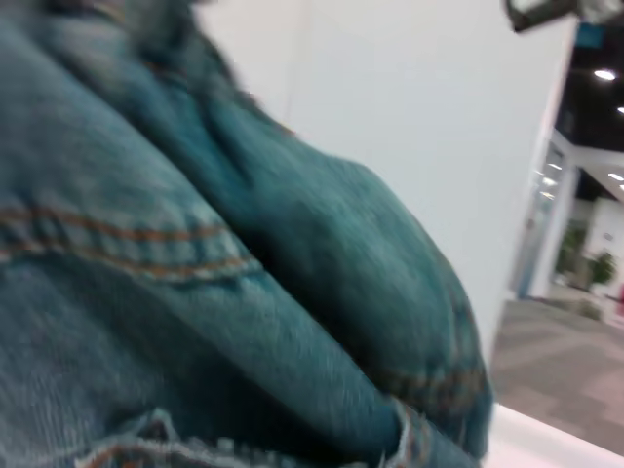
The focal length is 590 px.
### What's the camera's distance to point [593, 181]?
About 166.4 in from the camera.

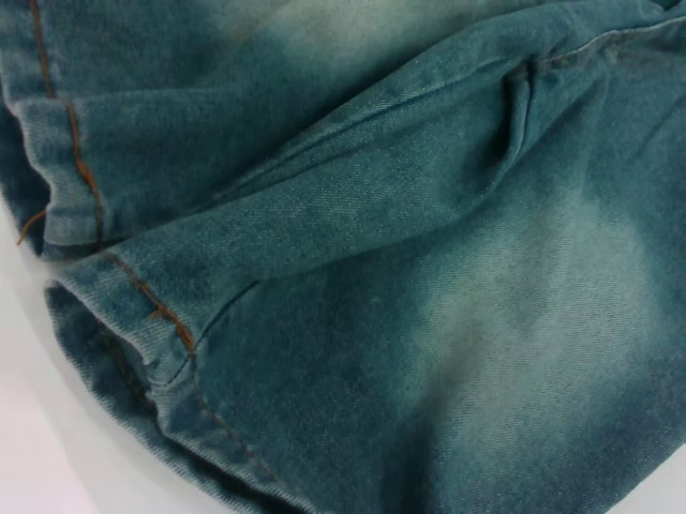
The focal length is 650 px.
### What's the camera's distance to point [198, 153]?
About 8.8 in from the camera.

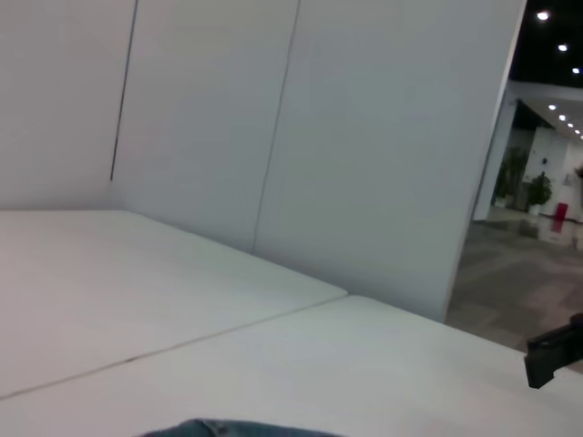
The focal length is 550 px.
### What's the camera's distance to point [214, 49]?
About 40.8 in from the camera.

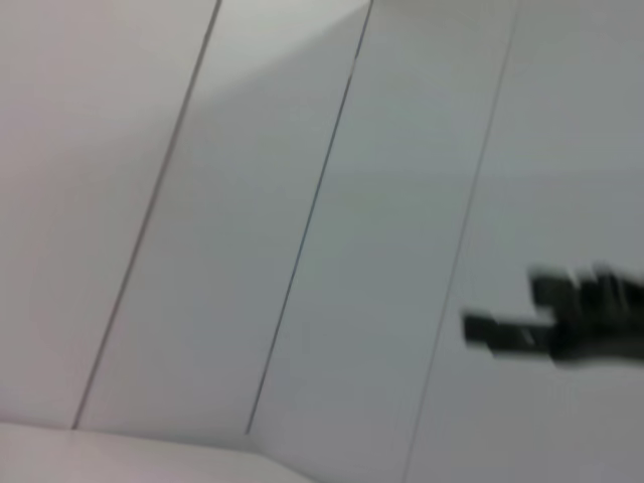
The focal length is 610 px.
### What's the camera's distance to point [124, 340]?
About 40.3 in from the camera.

